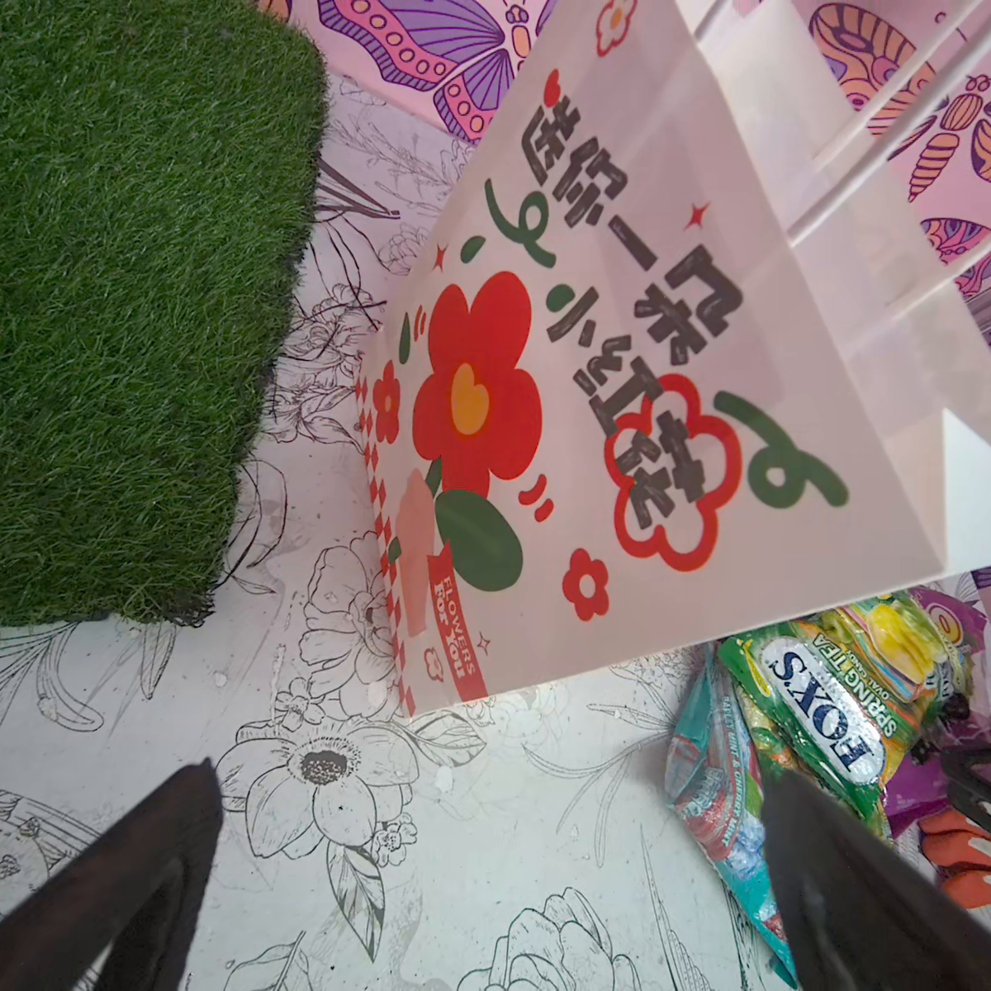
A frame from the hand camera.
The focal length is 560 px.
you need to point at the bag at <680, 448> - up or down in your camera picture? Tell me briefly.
Up in the wrist-cam view.
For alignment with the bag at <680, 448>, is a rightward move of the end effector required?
Yes
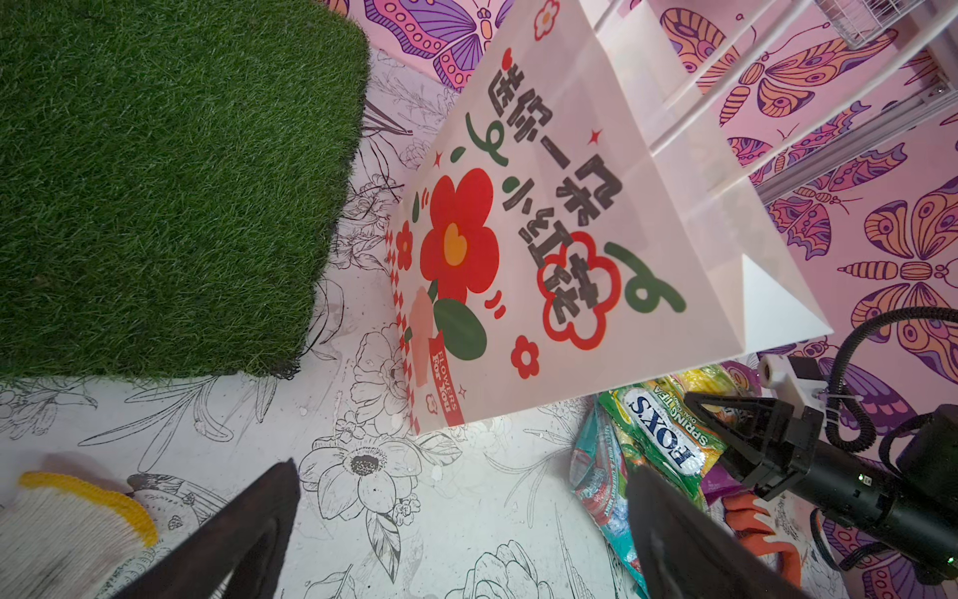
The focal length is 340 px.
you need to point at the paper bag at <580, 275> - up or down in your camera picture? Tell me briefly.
Up in the wrist-cam view.
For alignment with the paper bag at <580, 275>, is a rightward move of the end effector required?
Yes
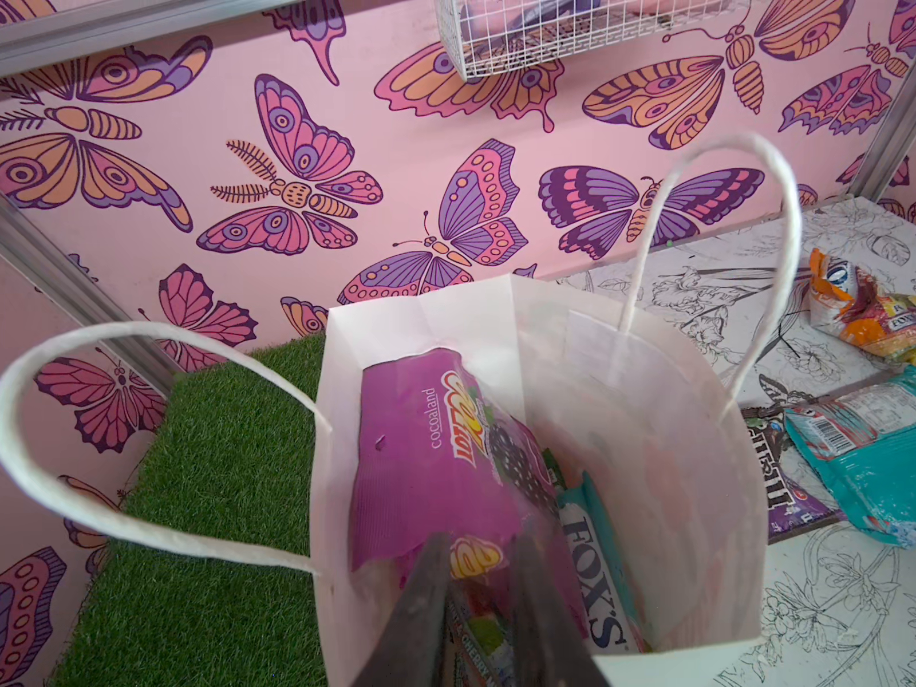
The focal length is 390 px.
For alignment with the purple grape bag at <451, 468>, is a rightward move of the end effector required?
No
